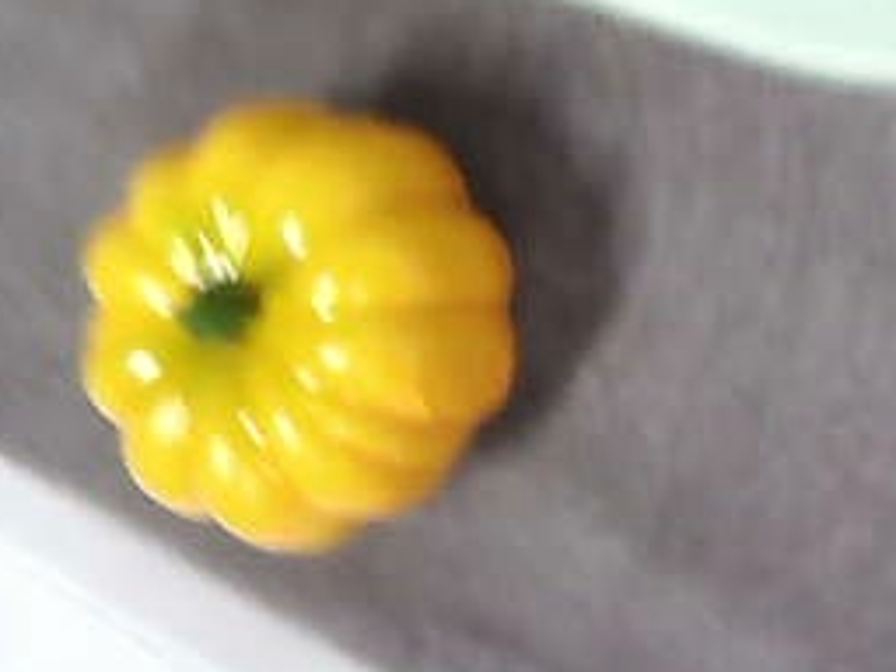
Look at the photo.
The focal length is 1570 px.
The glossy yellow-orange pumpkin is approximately 78 mm in width.
